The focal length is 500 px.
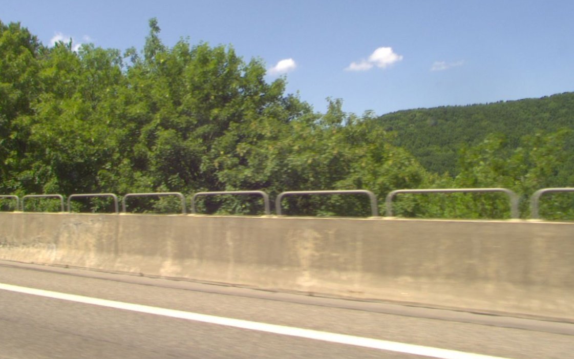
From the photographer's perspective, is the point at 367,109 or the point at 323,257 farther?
the point at 367,109

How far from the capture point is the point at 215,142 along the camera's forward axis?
20.6 m

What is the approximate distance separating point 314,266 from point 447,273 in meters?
1.97

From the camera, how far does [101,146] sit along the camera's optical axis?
18.6m

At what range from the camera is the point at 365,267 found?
7565mm

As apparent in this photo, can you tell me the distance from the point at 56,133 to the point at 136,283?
12.4 m

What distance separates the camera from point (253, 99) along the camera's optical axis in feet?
67.6

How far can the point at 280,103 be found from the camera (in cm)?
2057

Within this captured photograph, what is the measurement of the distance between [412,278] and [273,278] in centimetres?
219

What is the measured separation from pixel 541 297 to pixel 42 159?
20.1 metres

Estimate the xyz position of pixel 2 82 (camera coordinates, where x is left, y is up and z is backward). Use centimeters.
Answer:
(1161, 383, -1967)

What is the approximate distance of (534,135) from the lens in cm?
1919

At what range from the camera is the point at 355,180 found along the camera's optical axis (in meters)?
13.4

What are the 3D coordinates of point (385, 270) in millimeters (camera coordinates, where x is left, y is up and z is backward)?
(-1412, -1280, -7429)

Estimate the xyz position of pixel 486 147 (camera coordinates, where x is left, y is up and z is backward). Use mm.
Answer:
(-8018, 1225, -21218)

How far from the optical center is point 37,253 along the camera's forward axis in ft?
37.5

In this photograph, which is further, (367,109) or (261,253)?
(367,109)

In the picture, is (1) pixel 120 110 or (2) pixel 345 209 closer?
(2) pixel 345 209

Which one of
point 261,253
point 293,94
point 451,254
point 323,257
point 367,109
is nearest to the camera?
point 451,254

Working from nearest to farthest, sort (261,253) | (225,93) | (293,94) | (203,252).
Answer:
(261,253)
(203,252)
(225,93)
(293,94)

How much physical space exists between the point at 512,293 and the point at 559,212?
42.6 feet

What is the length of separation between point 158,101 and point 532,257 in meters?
13.8

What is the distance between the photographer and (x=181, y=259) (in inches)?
363
